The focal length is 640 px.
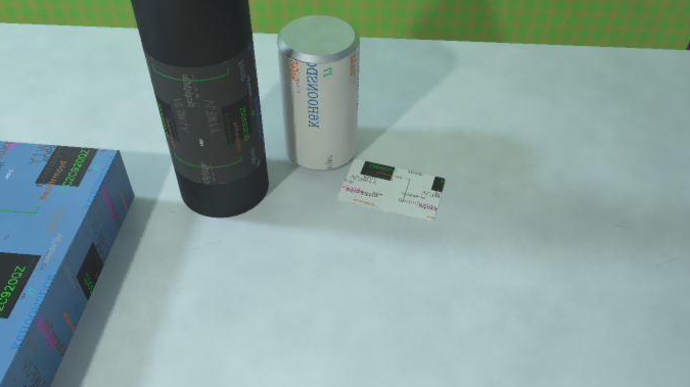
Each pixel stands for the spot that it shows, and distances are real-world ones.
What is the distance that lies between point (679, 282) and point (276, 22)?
713mm

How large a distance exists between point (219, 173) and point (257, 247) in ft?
0.22

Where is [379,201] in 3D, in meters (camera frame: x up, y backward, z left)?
(-0.007, -0.556, -0.030)

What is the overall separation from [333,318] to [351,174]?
15.2cm

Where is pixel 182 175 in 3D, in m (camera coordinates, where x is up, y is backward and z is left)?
(0.015, -0.519, 0.129)

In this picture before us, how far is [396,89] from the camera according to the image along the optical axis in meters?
0.67

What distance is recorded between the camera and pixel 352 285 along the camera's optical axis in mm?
495

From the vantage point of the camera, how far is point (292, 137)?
0.56 metres

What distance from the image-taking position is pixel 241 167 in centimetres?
51.2

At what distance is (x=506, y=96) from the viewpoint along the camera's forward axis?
2.175ft

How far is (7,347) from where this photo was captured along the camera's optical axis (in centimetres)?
39.6

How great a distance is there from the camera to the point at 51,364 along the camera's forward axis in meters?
0.43

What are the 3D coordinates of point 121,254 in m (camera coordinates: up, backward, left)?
(-0.048, -0.515, 0.176)

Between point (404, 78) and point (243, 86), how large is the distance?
25.9 cm

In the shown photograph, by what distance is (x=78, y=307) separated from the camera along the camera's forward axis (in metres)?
0.47

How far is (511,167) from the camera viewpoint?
23.17 inches
